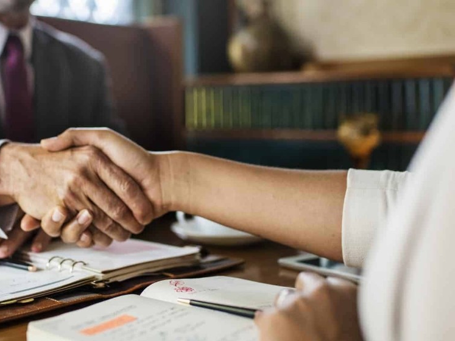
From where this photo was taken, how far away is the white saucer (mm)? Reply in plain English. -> 1320 millimeters from the camera.
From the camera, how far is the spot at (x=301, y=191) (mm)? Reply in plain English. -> 1110 millimeters, roughly.
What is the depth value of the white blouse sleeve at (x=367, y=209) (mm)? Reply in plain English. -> 1061 millimeters from the camera.
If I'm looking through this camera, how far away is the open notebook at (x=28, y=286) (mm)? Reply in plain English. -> Maybe 1032 millimeters.
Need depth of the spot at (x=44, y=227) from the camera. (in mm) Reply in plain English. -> It's roughly 1212 millimeters from the lens.
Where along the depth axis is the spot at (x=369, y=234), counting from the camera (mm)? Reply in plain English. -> Depth: 1061 millimeters.
